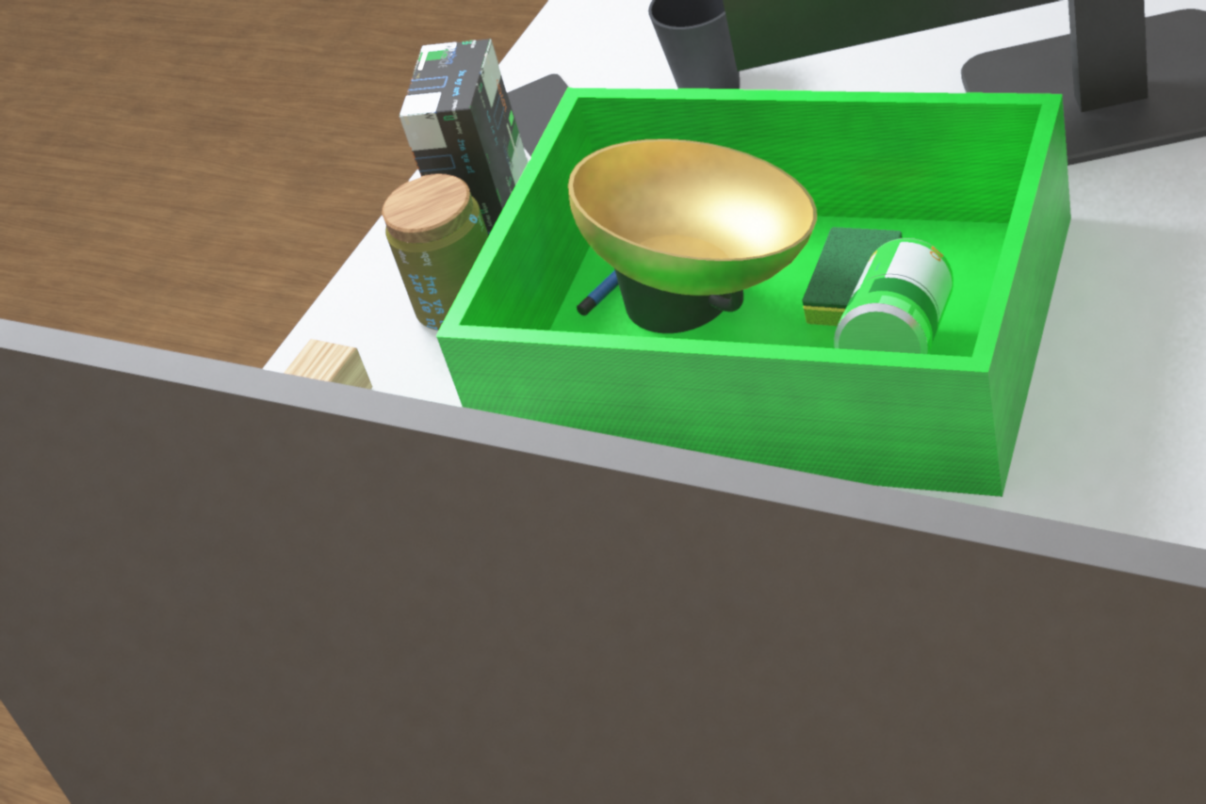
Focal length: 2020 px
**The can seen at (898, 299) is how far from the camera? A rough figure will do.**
5 ft

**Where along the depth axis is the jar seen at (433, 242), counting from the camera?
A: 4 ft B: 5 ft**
B

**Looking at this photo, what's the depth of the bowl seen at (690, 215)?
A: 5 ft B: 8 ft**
A

